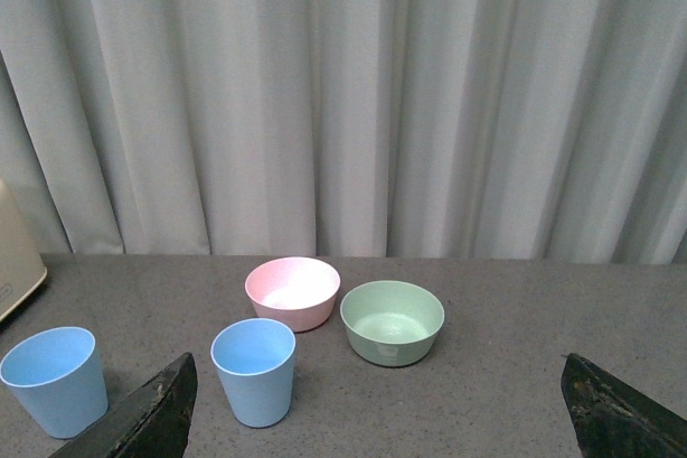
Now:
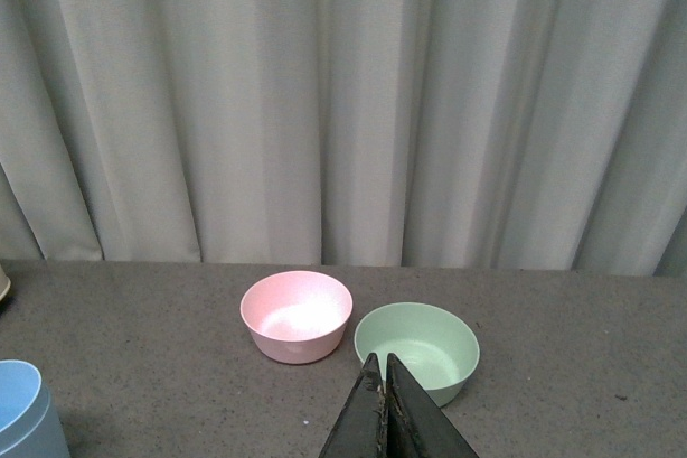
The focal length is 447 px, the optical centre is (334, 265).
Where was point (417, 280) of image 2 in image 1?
[400, 268]
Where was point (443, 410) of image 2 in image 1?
[415, 366]
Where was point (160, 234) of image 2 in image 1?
[175, 229]
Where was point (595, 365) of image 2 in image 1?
[547, 332]
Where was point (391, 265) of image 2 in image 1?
[376, 256]
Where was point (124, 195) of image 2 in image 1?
[145, 194]
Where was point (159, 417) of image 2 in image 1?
hidden
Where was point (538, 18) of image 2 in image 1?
[494, 43]
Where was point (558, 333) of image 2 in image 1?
[519, 308]
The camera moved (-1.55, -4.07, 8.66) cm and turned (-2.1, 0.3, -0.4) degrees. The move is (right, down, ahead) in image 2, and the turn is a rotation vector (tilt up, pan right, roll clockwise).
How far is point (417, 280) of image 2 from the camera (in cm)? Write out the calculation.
Match in image 1: (400, 268)
Lens distortion: small
Corrected for the turn = (400, 268) rotated by (2.1, -0.3, 0.4) degrees = (398, 252)
Disparity in y = 252 - 280 = -28 px
Pixels from centre = 252 - 265 = -13 px
Depth = (focal length * move down - pixels from centre * move ahead) / disparity = (447 * (-4.07) - (-13) * 8.66) / (-28) = (-1819.29 - (-112.58)) / (-28) = -1706.71 / (-28) = 61.0 cm
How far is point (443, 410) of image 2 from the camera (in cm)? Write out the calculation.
Match in image 1: (415, 366)
Lens distortion: small
Corrected for the turn = (415, 366) rotated by (2.1, -0.3, 0.4) degrees = (411, 349)
Disparity in y = 349 - 410 = -61 px
Pixels from centre = 349 - 265 = 84 px
Depth = (focal length * move down - pixels from centre * move ahead) / disparity = (447 * (-4.07) - 84 * 8.66) / (-61) = (-1819.29 - 727.44) / (-61) = -2546.73 / (-61) = 41.7 cm
